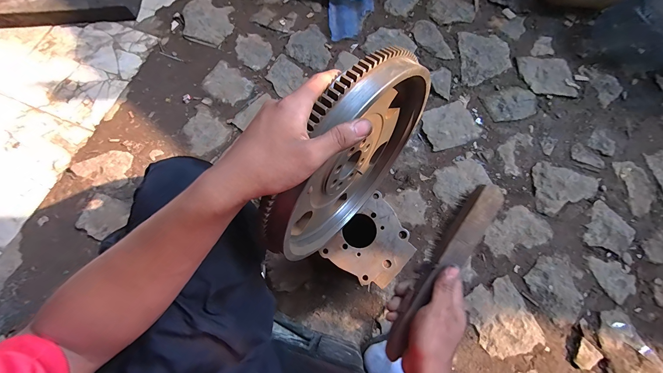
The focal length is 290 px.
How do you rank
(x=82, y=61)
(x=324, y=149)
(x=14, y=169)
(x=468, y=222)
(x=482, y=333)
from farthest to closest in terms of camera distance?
(x=82, y=61) → (x=14, y=169) → (x=482, y=333) → (x=468, y=222) → (x=324, y=149)

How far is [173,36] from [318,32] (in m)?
0.53

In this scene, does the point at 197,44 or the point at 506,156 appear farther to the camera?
the point at 197,44

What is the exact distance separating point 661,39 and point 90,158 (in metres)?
1.83

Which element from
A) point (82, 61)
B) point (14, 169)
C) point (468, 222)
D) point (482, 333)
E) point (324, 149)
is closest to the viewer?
point (324, 149)

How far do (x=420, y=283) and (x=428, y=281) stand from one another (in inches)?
0.45

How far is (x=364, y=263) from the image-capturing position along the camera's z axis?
556 millimetres

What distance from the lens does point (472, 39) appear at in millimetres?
974

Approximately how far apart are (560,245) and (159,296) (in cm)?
96.6

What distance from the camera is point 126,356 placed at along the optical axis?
0.33 metres

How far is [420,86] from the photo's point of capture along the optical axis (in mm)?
401

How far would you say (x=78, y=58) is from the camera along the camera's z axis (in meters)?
1.01

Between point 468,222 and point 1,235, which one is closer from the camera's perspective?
point 468,222

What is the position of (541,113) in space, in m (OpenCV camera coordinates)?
(0.664, -0.231, 0.908)

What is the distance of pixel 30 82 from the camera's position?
3.199 ft

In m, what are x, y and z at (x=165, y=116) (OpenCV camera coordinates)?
(-0.546, -0.229, 0.939)

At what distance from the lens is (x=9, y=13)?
1003 mm

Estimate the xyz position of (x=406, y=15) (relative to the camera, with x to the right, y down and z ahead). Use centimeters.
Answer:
(26.5, -60.6, 101.9)

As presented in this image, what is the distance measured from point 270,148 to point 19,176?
1078 mm

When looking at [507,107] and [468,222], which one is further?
[507,107]

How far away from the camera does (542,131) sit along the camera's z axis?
893 millimetres

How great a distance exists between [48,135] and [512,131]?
1.48m

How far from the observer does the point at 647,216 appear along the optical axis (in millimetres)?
822
